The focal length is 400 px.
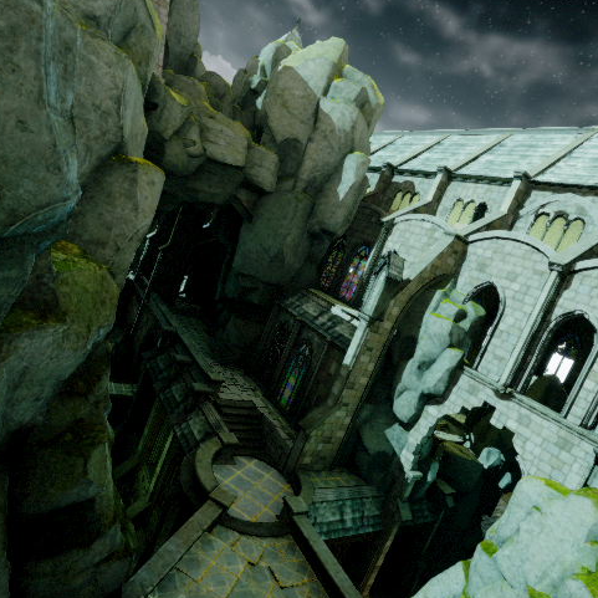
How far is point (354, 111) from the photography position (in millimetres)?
25428

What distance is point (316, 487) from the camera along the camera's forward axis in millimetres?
20157

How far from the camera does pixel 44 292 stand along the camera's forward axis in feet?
29.4

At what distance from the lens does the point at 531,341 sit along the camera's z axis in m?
17.6

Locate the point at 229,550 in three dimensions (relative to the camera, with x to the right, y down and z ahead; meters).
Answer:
(-2.59, 9.49, 15.12)

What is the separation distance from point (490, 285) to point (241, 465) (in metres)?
16.1

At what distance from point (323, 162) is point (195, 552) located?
72.4 feet

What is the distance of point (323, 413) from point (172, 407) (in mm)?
9983

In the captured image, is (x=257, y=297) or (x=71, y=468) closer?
(x=71, y=468)

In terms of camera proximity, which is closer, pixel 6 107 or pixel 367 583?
pixel 6 107

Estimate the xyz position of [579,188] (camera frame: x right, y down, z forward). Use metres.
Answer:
(15.49, -6.09, 21.06)

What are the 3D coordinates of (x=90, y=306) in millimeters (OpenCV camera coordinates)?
(-4977, 181, 9864)

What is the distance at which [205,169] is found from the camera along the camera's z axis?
79.0ft

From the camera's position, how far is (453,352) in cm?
1998

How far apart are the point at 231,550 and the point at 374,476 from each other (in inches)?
389

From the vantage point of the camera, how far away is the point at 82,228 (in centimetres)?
1241

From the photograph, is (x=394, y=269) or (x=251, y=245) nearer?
(x=394, y=269)

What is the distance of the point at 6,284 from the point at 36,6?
398cm

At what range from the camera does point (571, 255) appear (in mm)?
17233

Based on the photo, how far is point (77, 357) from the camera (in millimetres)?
9473

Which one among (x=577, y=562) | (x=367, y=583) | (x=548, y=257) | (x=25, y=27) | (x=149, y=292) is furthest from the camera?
(x=149, y=292)

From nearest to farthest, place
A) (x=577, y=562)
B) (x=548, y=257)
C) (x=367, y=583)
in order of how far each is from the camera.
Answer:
(x=577, y=562) → (x=548, y=257) → (x=367, y=583)

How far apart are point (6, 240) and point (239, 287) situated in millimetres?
22734
